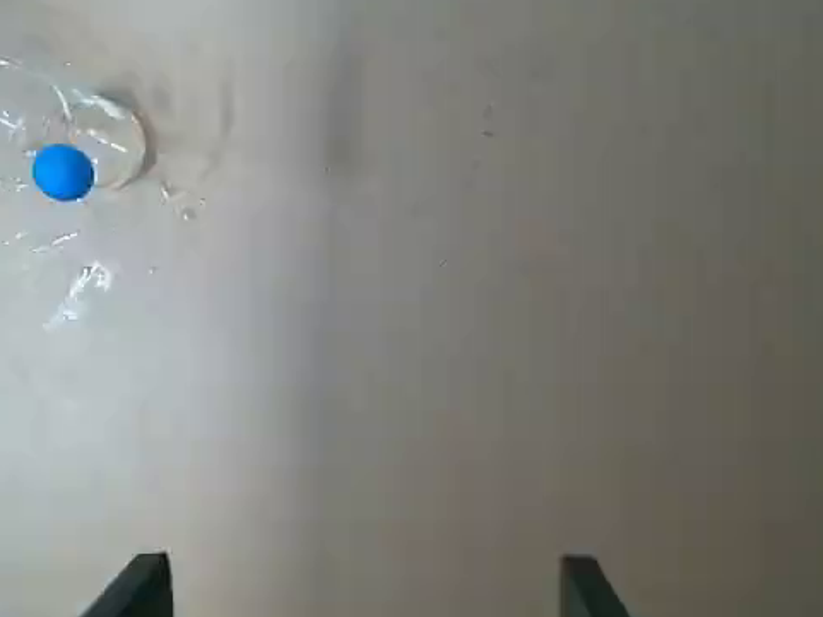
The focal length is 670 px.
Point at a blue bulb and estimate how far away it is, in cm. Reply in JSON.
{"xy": [60, 166], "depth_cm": 40.2}
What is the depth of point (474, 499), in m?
0.61
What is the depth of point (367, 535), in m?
0.63
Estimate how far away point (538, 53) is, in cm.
55.5
